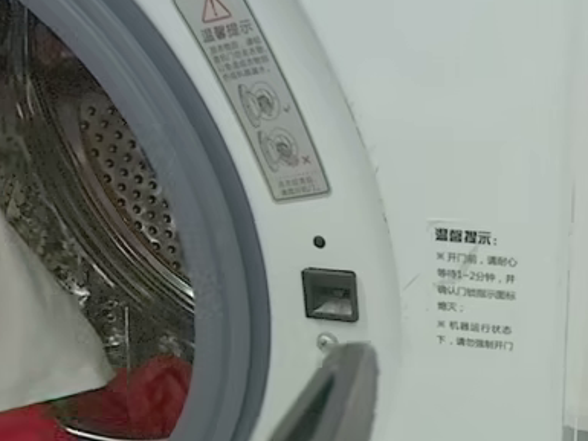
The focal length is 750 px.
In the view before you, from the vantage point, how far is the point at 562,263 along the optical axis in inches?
9.92

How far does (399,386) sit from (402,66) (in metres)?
0.12

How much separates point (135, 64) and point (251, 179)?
5.9 centimetres

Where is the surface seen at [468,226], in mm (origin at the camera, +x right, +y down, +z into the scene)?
(60, 1, 262)

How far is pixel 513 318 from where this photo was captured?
0.26 metres

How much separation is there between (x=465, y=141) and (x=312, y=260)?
0.301ft

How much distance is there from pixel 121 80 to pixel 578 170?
0.584 ft

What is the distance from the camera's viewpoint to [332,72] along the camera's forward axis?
26.9 cm

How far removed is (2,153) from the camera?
2.543 ft

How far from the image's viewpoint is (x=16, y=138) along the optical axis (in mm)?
791

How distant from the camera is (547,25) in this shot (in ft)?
0.76

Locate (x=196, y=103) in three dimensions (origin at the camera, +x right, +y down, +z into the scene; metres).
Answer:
(-0.035, -0.044, 0.318)

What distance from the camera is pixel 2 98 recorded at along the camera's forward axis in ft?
2.52

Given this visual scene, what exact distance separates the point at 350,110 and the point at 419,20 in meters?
0.04

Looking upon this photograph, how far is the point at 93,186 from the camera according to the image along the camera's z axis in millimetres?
829

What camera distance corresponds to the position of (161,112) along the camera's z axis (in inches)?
12.67

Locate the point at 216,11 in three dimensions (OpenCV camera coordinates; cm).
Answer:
(-2.6, -7.5, 30.2)

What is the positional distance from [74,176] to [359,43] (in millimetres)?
608
